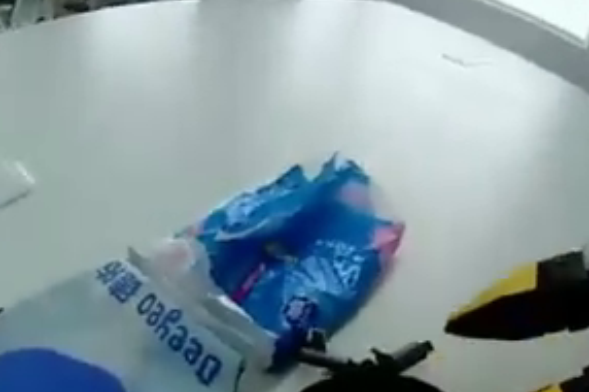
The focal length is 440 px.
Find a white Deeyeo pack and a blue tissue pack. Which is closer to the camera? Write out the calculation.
White Deeyeo pack: pixel (171, 345), depth ≈ 18.7 cm
Blue tissue pack: pixel (293, 242), depth ≈ 22.3 cm
Depths: 18.7 < 22.3
Closer: white Deeyeo pack
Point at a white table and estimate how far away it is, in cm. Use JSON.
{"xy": [200, 77], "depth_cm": 41.9}
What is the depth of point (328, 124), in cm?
37.7
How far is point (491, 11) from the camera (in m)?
1.59
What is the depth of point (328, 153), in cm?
34.1
